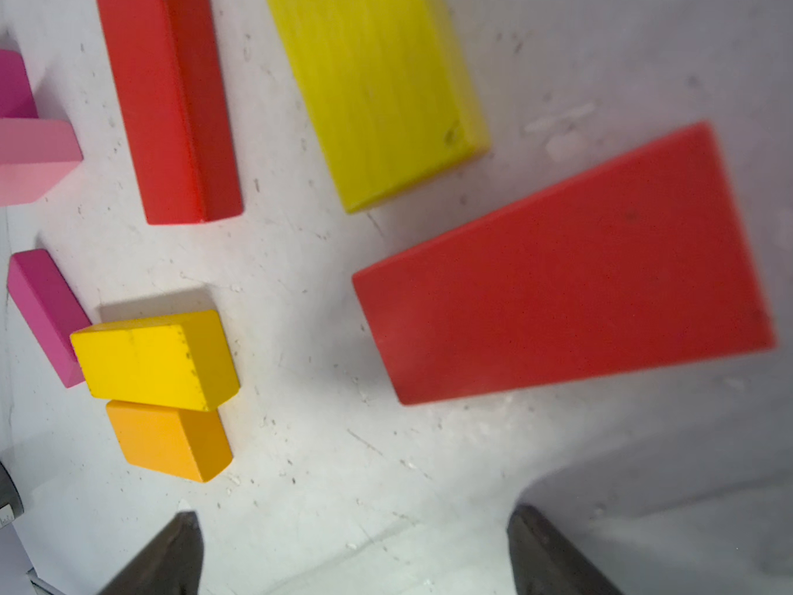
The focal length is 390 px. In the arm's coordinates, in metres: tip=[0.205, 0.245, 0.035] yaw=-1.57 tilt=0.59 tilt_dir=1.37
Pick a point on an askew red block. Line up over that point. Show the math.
Askew red block: at (570, 267)
Where the gripper would land: (400, 470)
Gap right in the image ≈ 0.034 m
Gap up in the image ≈ 0.064 m
Image right, in the arm's axes = (cos(yaw), sin(yaw)) = (cos(-1.57), sin(-1.57)) = (0.001, -1.000)
Image up, in the arm's axes = (-sin(yaw), cos(yaw)) = (1.000, 0.001)
Move = gap right × image right + gap up × image up = 0.034 × (0.001, -1.000) + 0.064 × (1.000, 0.001) = (0.064, -0.034) m
Goal = tip + move = (0.205, 0.245) + (0.064, -0.034) = (0.269, 0.211) m
Distance to move = √(0.064² + (-0.034)²) = 0.072 m
Already lined up (within 0.02 m)? 0.072 ≥ 0.02, so no
